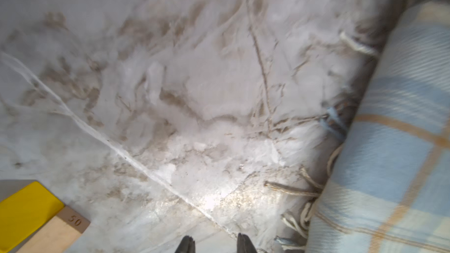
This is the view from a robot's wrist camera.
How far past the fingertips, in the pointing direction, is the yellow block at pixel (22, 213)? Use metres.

0.029 metres

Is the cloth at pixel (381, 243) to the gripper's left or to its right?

Right

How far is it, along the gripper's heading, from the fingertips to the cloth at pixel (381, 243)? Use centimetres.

3.9 centimetres

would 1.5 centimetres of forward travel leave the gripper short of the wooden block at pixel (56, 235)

Yep

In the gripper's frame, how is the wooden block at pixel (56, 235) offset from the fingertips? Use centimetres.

Left 12.9 centimetres; down 2.9 centimetres; forward 2.7 centimetres

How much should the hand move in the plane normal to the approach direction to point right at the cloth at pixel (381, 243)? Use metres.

Right 0.153 metres; down 0.054 metres

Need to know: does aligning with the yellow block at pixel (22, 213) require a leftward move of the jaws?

Yep

